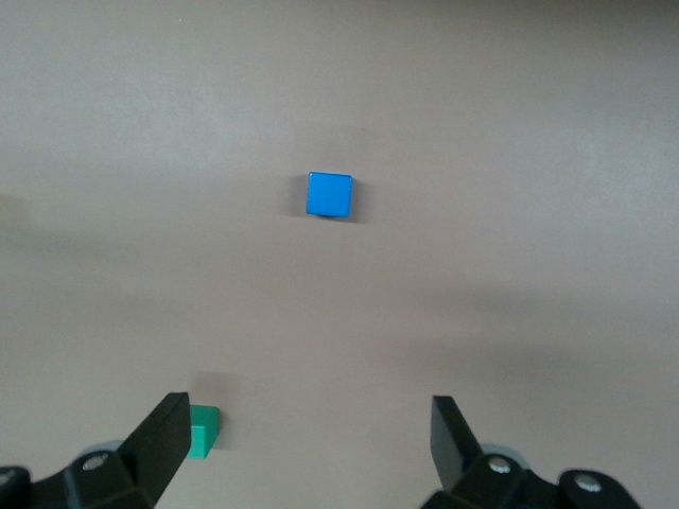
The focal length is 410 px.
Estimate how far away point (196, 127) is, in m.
0.519
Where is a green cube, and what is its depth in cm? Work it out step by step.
Pixel: (203, 432)
Endpoints: (202, 458), (205, 406)
Size in pixels = √((205 - 202)² + (458 - 406)²) = 52 px
True size ≈ 6.6 cm
Distance from the camera = focal length · true size / size in pixels = 410 · 6.6 / 52 = 52.0 cm
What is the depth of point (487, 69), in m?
0.497
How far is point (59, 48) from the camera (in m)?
0.508
